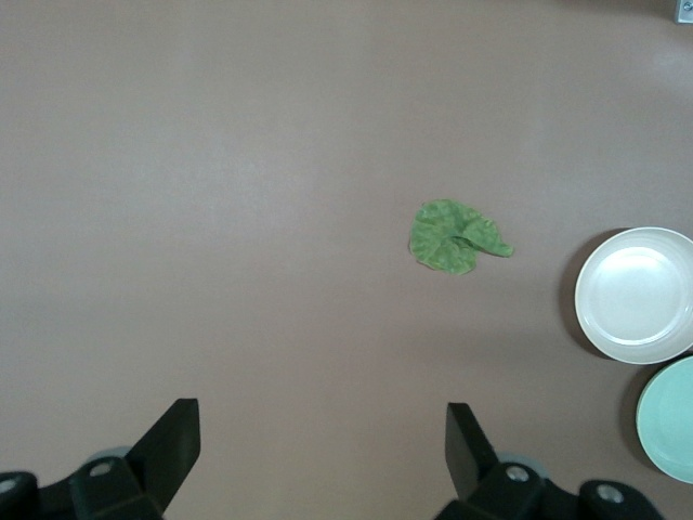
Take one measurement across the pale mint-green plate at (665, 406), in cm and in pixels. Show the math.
Physical span ~ 15.8 cm
Opposite edges: (664, 368), (664, 472)
Span in pixels = 472 - 368 = 104 px
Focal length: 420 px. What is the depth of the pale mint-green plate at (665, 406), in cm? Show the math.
Distance from the camera = focal length * physical span / span in pixels = 420 * 15.8 / 104 = 63.8 cm
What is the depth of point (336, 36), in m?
0.601
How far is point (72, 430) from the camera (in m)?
0.666
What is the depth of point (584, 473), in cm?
64.4
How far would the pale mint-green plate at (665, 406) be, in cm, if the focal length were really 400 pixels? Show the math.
Distance from the camera = focal length * physical span / span in pixels = 400 * 15.8 / 104 = 60.8 cm
